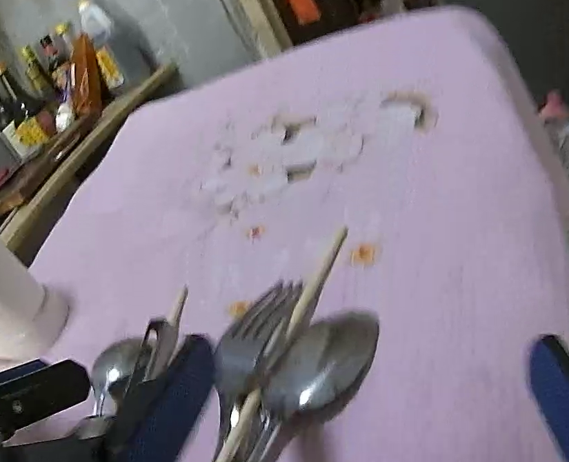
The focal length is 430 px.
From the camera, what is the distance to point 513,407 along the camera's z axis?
0.361 feet

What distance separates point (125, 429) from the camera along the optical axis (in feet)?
0.240

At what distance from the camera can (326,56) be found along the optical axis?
1.377 ft

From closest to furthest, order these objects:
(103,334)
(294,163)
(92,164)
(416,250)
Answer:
(416,250), (103,334), (294,163), (92,164)

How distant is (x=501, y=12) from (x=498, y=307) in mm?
1103

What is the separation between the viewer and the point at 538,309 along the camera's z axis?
0.433 ft

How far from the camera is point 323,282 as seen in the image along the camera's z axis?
0.188 meters

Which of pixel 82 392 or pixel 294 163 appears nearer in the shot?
pixel 82 392

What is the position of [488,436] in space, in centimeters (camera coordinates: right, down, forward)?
(5.9, 6.4, 10.7)

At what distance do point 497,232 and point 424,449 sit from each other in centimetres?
9.7

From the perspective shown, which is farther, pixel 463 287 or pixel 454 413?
pixel 463 287

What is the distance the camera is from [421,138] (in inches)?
9.49

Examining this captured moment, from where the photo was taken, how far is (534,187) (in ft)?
0.587

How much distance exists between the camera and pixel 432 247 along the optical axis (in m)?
0.174

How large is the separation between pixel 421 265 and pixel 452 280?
0.65 inches

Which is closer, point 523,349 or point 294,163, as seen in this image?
point 523,349

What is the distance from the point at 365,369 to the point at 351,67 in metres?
0.310

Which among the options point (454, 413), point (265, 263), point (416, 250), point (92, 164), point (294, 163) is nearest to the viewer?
point (454, 413)

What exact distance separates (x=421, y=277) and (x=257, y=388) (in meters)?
0.079

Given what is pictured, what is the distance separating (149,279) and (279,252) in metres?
0.101

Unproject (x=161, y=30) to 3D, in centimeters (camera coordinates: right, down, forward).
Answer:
(-29.6, -44.0, 85.4)

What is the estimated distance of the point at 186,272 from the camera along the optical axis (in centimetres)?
25.0

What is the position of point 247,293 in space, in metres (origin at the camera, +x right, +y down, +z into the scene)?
(-0.019, 0.031, 0.209)
